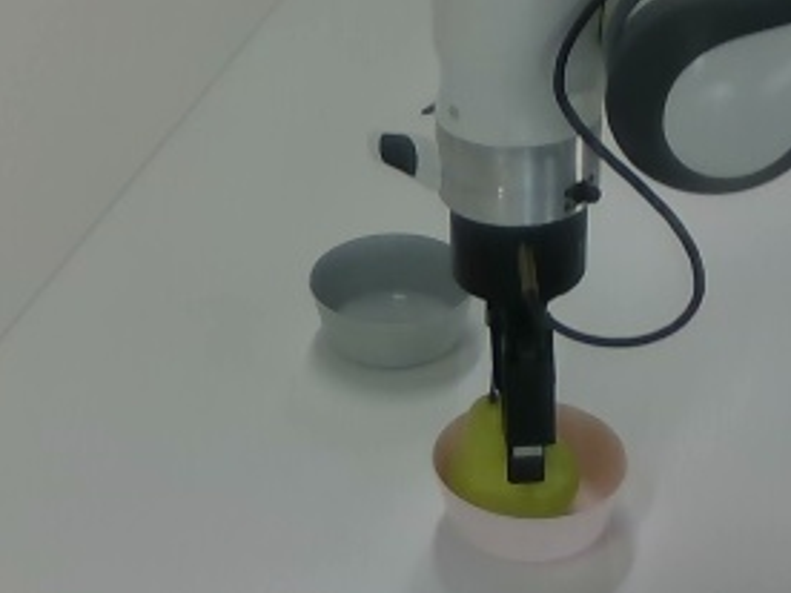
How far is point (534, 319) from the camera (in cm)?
94.7
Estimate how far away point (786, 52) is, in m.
0.76
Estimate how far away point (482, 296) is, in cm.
94.8
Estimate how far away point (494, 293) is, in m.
0.94
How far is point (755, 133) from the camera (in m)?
0.77
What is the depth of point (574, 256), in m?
0.94
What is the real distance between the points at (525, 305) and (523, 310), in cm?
0.4
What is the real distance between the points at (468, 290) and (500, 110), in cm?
12.0
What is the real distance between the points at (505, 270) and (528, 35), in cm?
14.0
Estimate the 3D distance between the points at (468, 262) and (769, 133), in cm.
21.0
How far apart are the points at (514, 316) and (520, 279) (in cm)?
2.4
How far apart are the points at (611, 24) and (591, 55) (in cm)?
3.3
